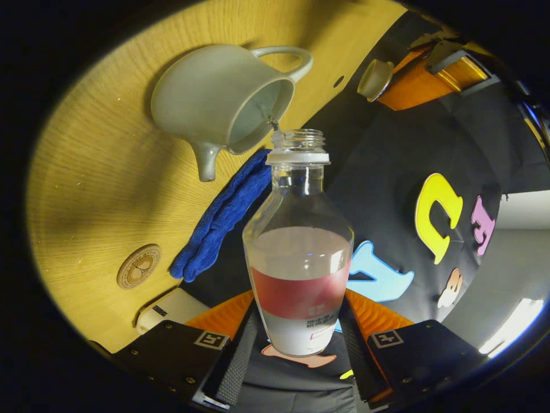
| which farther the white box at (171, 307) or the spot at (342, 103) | the spot at (342, 103) |
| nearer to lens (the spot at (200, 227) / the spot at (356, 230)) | the spot at (200, 227) |
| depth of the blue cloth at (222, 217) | 32 centimetres |
